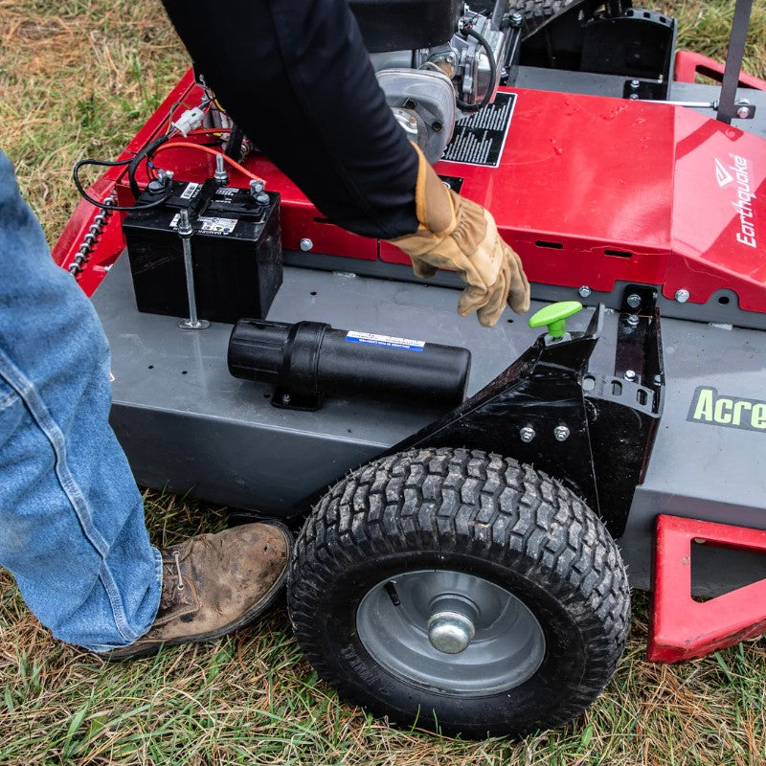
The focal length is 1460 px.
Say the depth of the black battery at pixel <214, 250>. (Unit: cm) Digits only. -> 190.0
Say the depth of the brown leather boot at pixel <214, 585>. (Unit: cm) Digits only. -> 191.2
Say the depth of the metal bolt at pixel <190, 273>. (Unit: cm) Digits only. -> 191.2
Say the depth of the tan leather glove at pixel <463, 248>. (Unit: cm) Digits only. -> 167.5
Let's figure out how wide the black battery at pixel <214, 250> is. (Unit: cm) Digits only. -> 20.4
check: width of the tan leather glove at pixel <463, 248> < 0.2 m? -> Yes
